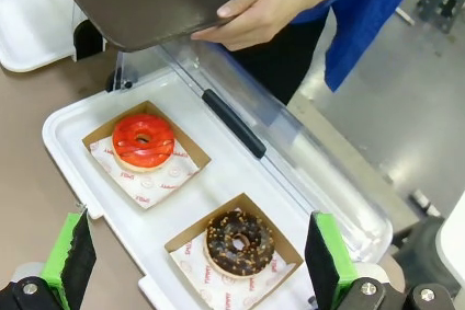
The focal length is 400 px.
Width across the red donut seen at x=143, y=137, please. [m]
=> 0.086
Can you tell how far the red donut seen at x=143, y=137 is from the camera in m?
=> 0.571
